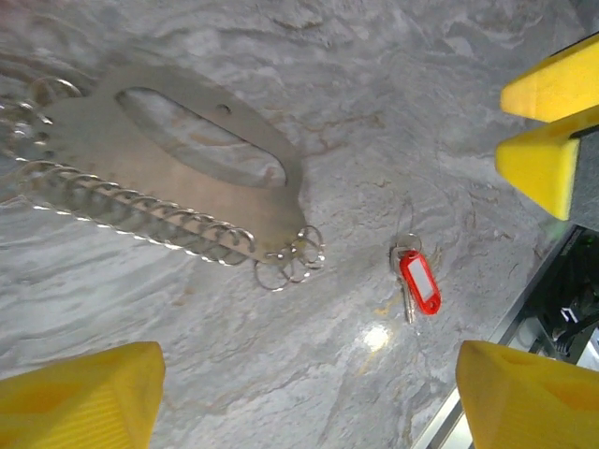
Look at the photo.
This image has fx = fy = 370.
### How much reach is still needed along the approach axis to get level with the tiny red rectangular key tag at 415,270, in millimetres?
Around 152 millimetres forward.

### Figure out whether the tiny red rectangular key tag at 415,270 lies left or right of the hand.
For the tiny red rectangular key tag at 415,270, it's right.

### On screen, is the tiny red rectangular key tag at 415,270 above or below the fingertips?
The tiny red rectangular key tag at 415,270 appears above the fingertips in the picture.

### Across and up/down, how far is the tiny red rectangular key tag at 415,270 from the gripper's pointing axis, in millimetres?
The in-plane displacement from the gripper axis to the tiny red rectangular key tag at 415,270 amounts to 75 millimetres right and 69 millimetres down.

